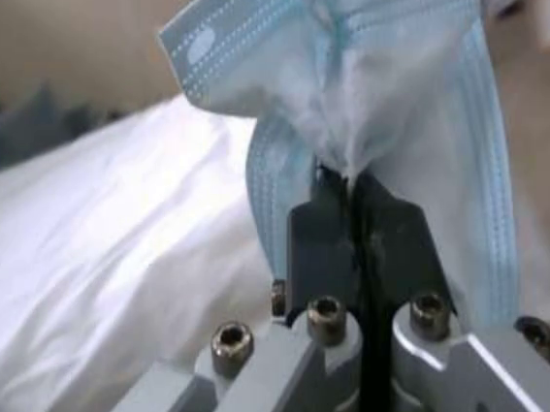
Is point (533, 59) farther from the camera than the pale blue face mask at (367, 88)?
yes
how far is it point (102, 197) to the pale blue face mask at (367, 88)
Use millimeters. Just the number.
735
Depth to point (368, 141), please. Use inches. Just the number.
5.3
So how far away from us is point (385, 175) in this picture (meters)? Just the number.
0.141
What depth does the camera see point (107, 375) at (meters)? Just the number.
0.527
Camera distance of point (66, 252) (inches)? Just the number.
26.8
